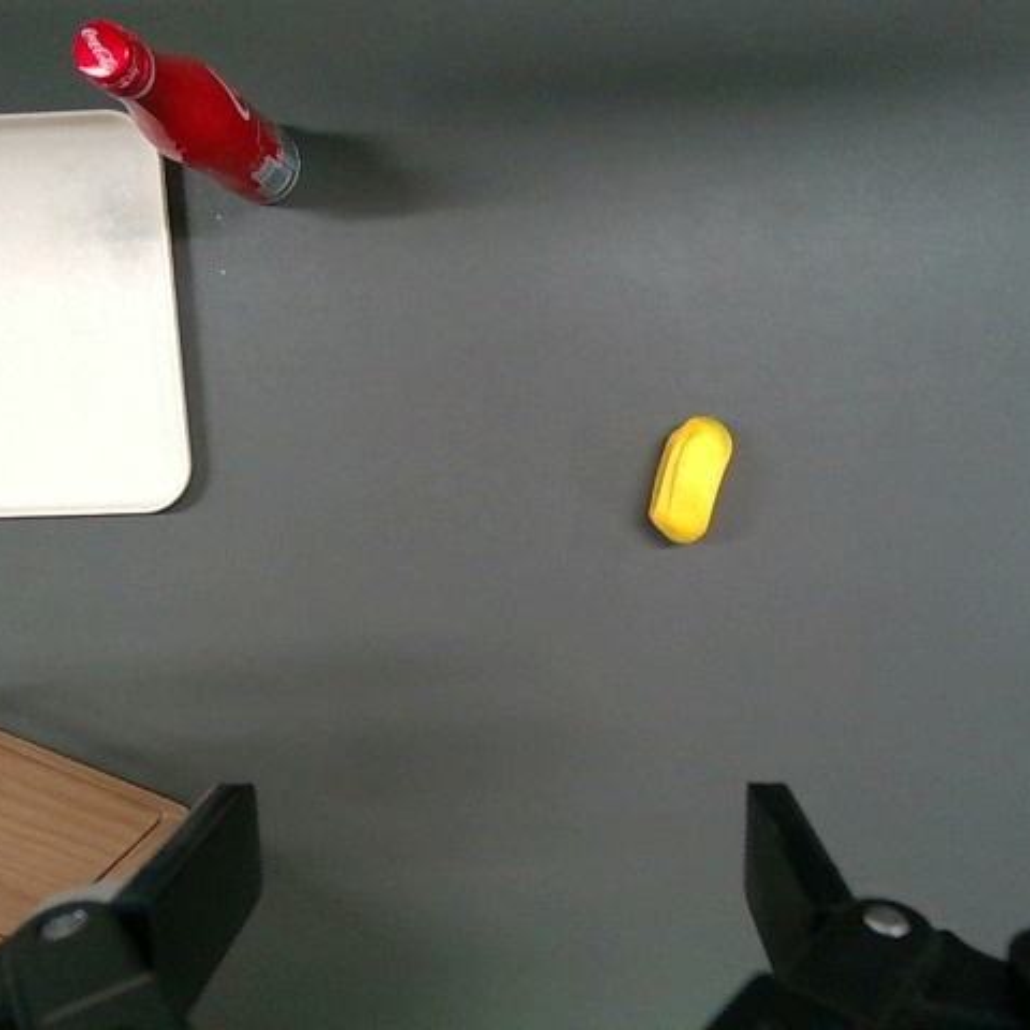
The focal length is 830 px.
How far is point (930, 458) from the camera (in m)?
0.568
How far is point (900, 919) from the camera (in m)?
0.093
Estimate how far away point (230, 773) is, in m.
0.613
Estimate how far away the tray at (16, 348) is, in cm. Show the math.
Actual size ≈ 26.9 cm
Edge pixels: (7, 116), (20, 515)
Apparent size = √((20 - 7)² + (515 - 116)²) = 399 px
Depth = focal length × actual size / apparent size = 830 × 26.9 / 399 = 56.0 cm
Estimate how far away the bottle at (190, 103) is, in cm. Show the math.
Actual size ≈ 4.8 cm
Edge pixels: (155, 145), (215, 75)
Apparent size = √((215 - 155)² + (145 - 75)²) = 92 px
Depth = focal length × actual size / apparent size = 830 × 4.8 / 92 = 43.3 cm
